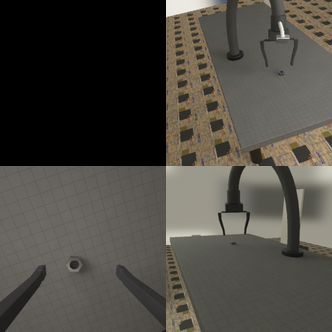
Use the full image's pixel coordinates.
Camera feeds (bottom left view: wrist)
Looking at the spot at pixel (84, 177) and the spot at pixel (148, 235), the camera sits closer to the spot at pixel (84, 177).
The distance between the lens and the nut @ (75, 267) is 19.6 cm.
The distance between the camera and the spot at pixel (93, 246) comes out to 20.1 cm.
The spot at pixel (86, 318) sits 22.7 cm from the camera.
